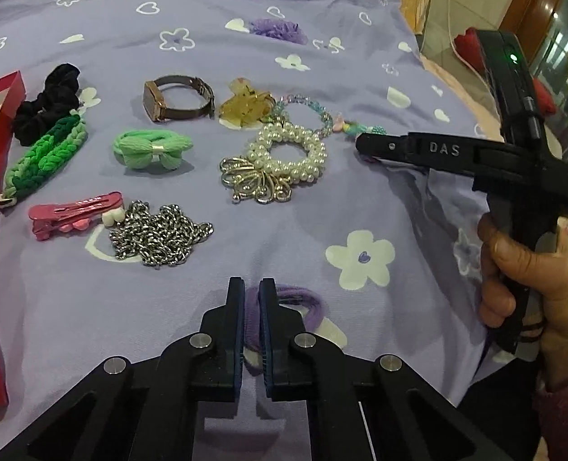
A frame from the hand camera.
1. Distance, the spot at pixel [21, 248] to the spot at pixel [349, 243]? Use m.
roughly 0.197 metres
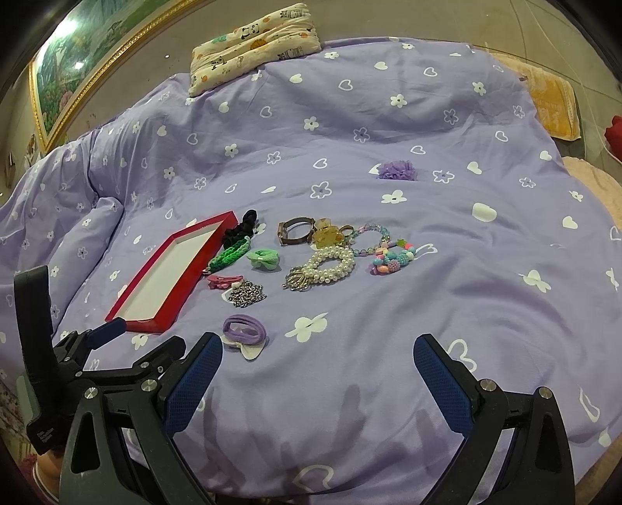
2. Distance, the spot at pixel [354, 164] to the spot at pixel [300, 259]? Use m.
roughly 0.313 metres
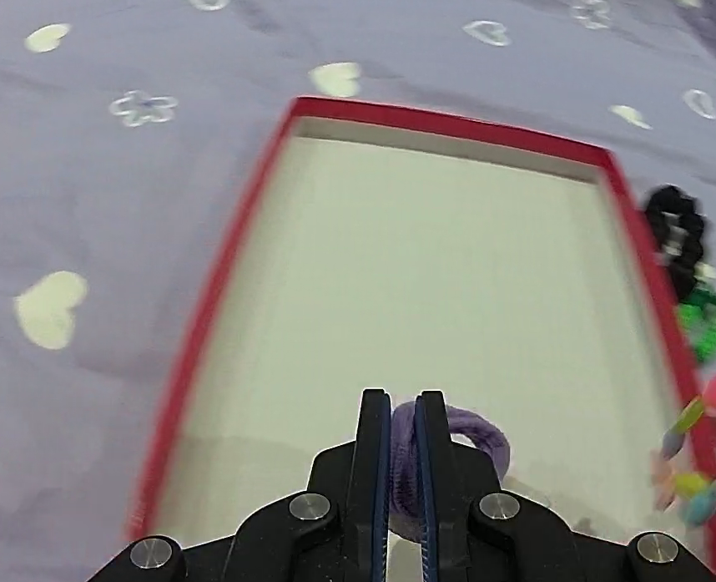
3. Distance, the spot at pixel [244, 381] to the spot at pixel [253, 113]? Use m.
roughly 0.192 metres
